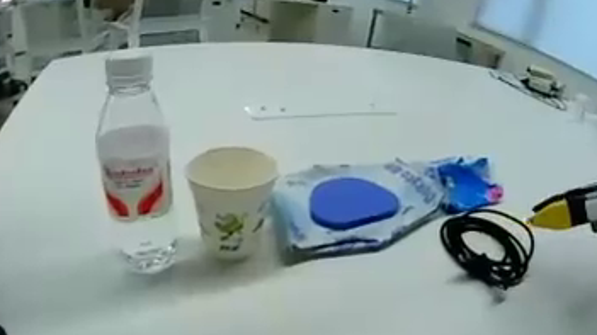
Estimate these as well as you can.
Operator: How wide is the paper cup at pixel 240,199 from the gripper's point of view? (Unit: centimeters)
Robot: 6.1
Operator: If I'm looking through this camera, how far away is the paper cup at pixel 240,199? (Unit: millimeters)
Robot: 263
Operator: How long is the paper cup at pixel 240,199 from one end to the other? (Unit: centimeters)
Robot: 9.0
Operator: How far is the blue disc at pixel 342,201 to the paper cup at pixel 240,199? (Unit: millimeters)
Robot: 148
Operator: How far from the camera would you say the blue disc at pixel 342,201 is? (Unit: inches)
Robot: 15.3
